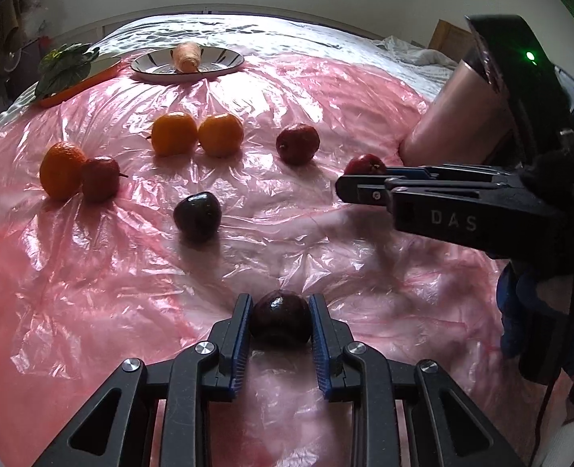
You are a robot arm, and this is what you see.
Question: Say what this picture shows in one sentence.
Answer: A black gripper closes around a dark, round fruit-like object on a table covered in shiny pink plastic, with other fruit-like objects and a second black gripper nearby.

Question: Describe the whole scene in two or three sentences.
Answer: A table is covered with a crinkled, shiny pink sheet, and orange, red and dark round fruit-like objects are scattered over it. At the back are a plate with a dark rim holding a brownish item, and something leafy and green on an orange dish-like object to its left. One black gripper reaches in from the bottom edge around a dark round object, while another black device on the right holds a red one.

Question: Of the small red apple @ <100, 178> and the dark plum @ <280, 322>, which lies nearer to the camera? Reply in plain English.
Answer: In this photo, of the small red apple @ <100, 178> and the dark plum @ <280, 322>, the one closer to the camera is the dark plum.

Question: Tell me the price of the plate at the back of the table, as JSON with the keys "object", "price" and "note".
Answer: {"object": "plate at the back of the table", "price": null, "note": "The price can't be told from the photo."}

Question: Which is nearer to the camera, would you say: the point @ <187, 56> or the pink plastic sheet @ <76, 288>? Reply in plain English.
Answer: Of the pink plastic sheet @ <76, 288> and the point @ <187, 56>, the one nearer the lens is the pink plastic sheet.

